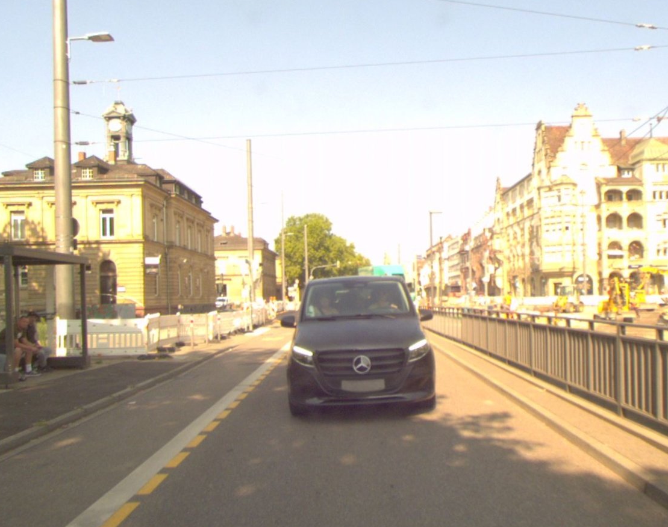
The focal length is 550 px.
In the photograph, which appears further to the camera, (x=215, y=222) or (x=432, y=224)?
(x=215, y=222)

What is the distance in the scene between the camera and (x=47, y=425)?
7483 millimetres

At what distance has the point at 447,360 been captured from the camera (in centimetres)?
1249

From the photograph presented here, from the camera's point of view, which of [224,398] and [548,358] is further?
[224,398]

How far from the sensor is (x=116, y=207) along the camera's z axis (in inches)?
1660

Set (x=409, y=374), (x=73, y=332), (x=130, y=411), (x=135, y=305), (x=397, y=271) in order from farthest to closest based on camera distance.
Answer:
1. (x=135, y=305)
2. (x=397, y=271)
3. (x=73, y=332)
4. (x=130, y=411)
5. (x=409, y=374)

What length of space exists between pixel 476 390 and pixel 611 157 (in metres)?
70.5

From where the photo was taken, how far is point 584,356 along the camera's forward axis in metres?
6.19

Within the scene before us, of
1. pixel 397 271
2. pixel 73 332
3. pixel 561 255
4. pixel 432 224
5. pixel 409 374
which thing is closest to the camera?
pixel 409 374

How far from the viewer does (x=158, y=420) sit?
315 inches

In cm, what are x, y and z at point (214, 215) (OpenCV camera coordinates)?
(-1249, -498, 5989)

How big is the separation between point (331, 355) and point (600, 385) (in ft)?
9.95

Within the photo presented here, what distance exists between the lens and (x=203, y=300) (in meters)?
54.7

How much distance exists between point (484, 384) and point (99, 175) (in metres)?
40.1

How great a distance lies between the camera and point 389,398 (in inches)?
277

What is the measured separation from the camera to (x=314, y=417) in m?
6.27

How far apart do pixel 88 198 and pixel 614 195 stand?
6043 centimetres

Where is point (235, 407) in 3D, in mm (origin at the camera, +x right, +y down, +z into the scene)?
(-1537, 2303, 8676)

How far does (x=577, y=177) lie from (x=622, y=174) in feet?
18.5

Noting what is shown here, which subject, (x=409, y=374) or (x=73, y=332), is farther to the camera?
(x=73, y=332)

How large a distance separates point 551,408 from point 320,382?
115 inches

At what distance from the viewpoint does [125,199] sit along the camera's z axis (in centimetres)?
4221

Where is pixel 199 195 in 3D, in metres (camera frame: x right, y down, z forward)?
(-13.08, -6.57, 55.76)
